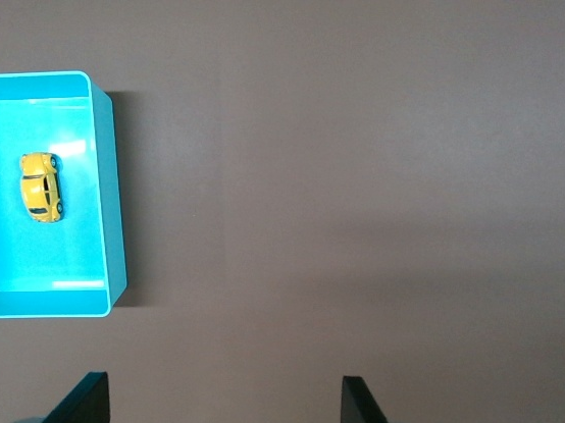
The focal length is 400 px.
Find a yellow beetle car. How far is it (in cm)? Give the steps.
Pixel: (40, 186)
Endpoints: (36, 153), (44, 221)
Apparent size = √((44 - 36)² + (221 - 153)²) = 68 px
Real size ≈ 10.0 cm
Distance from the camera = focal length × real size / apparent size = 400 × 10.0 / 68 = 58.8 cm
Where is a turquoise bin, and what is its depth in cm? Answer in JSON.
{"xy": [4, 264], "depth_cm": 63.2}
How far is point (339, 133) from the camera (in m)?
0.59
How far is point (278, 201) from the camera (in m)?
0.61
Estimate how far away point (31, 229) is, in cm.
62.2
